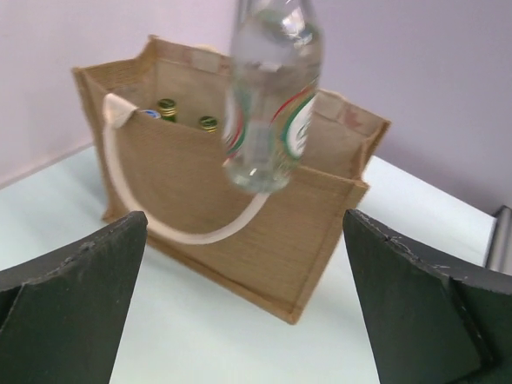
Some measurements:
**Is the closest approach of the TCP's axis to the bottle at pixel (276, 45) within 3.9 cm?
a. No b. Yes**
b. Yes

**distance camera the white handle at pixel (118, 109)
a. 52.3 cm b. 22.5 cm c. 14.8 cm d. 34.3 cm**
d. 34.3 cm

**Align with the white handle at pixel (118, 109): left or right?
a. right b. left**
b. left

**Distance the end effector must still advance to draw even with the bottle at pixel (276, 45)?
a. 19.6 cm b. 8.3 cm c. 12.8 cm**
c. 12.8 cm

